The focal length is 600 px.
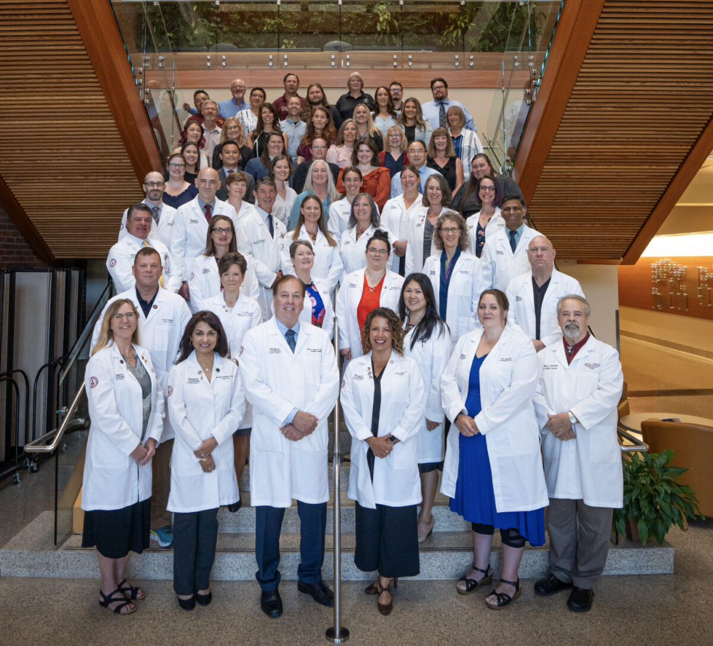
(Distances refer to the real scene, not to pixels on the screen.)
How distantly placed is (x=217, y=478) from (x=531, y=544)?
1.88 m

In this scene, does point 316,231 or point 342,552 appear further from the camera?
point 316,231

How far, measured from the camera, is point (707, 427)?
4.91 metres

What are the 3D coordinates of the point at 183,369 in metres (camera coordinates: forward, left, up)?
(3.58, 1.03, -0.28)

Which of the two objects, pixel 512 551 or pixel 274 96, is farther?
pixel 274 96

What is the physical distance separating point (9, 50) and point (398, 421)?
4.97 meters

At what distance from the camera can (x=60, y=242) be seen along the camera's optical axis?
768cm

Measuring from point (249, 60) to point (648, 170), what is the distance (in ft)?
20.1

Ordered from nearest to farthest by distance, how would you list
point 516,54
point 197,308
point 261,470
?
point 261,470 < point 197,308 < point 516,54

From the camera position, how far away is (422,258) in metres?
5.29

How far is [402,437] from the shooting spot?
3.43 metres

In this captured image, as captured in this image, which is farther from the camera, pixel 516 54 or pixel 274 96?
pixel 274 96

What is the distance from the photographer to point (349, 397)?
3.59 meters

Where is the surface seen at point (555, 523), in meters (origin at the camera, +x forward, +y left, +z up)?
(3.67, -1.22, -1.22)

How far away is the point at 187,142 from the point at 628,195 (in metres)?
5.09

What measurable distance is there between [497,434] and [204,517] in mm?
1769

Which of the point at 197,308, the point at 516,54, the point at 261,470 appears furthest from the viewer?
the point at 516,54

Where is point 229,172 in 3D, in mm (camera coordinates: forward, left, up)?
(6125, 1292, 1531)

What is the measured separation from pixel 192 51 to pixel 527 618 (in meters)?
8.10

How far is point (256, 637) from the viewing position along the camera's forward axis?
10.6ft

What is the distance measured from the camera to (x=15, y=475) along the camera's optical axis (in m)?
5.92

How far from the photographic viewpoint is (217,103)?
7.64 m

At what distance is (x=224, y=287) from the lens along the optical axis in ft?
14.3
